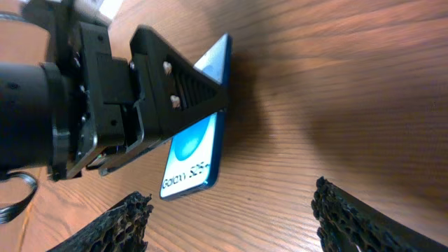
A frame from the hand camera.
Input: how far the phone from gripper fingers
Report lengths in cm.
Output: 6.6 cm away.
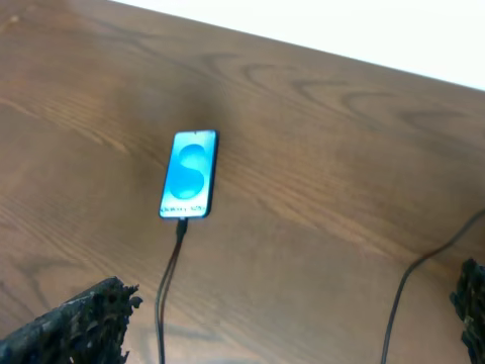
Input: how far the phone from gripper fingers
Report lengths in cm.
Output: 42.5 cm away.
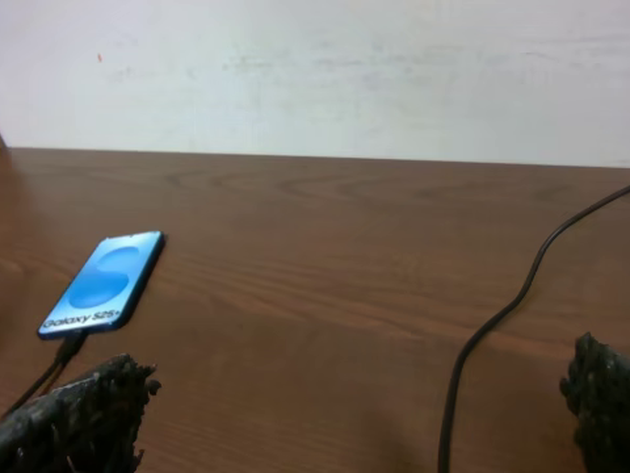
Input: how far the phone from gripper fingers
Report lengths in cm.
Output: 37.0 cm away.
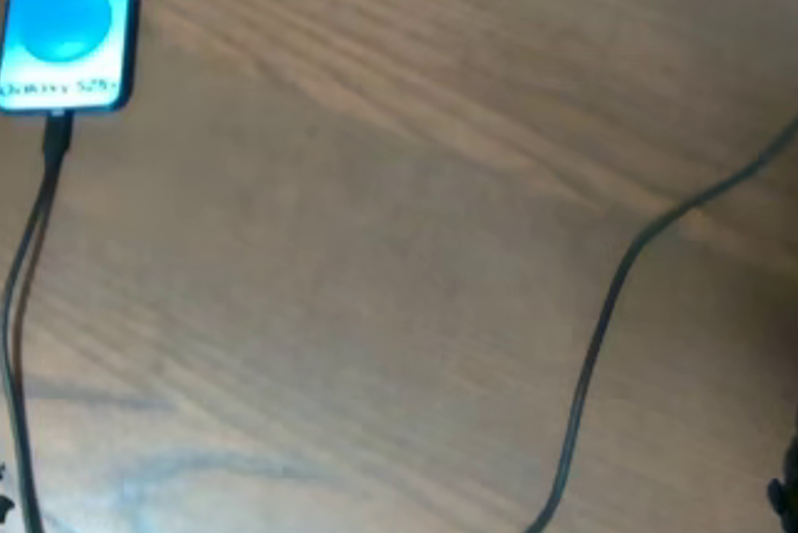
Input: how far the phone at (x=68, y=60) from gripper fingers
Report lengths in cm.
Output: 40.9 cm away.
